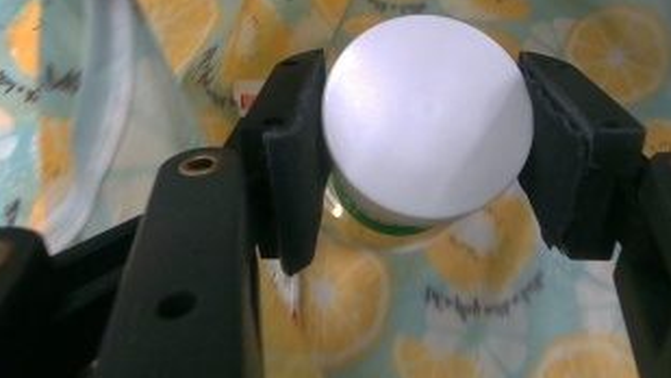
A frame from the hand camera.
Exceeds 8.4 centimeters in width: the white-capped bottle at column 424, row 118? No.
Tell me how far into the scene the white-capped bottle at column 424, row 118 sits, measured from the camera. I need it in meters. 0.083 meters.
